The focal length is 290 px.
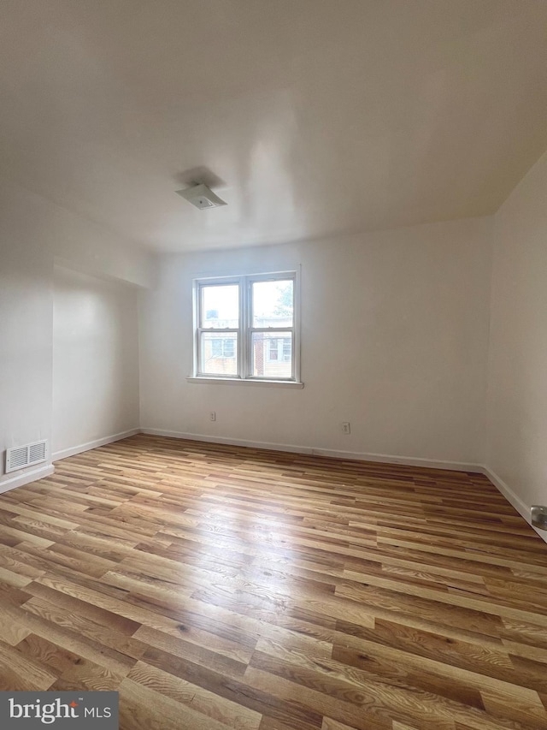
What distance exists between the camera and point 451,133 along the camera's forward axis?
5.94 ft

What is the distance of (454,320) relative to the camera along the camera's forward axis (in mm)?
3057

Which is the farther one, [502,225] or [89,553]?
[502,225]

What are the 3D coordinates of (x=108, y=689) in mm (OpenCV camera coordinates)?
(-594, 1170, 1049)

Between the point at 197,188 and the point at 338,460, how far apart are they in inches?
122

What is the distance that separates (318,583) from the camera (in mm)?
1560

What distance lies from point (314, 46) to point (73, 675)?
2776mm

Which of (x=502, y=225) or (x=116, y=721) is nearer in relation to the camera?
(x=116, y=721)

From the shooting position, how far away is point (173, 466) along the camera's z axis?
3.18 m

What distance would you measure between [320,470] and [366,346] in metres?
1.48

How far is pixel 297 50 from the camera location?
4.38ft

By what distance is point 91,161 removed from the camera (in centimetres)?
215

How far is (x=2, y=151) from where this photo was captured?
207cm

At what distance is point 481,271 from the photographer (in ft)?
9.71

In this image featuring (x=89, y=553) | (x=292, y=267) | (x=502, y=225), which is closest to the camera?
(x=89, y=553)

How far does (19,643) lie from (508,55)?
3.36 meters

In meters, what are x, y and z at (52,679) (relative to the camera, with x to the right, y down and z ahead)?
(-0.82, 1.16, 1.07)

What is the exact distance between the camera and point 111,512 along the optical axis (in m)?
2.26

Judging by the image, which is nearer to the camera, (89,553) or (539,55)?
(539,55)

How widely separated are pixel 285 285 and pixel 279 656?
3.40 meters

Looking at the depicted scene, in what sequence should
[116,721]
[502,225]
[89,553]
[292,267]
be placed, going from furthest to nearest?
[292,267]
[502,225]
[89,553]
[116,721]

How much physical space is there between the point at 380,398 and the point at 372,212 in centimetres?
196

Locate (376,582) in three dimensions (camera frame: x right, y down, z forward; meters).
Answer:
(0.56, 1.17, 1.57)
